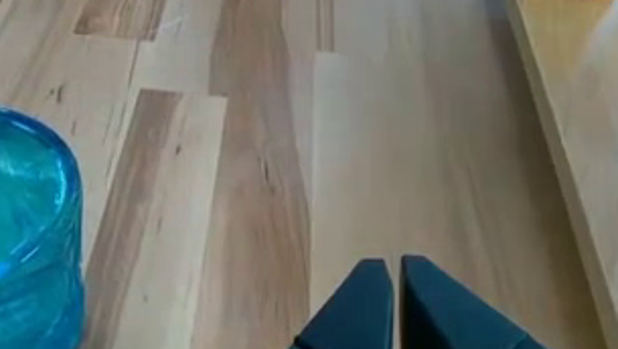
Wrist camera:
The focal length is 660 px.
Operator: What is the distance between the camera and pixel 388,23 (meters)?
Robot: 0.406 m or so.
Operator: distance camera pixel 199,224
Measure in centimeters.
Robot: Pixel 199,224 sits about 28.4 cm away.
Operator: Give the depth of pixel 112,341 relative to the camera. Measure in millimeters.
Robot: Maybe 242 mm.
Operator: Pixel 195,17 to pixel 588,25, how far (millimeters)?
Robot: About 220 mm.
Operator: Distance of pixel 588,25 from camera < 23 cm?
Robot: No
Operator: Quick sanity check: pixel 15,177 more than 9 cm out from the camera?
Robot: Yes
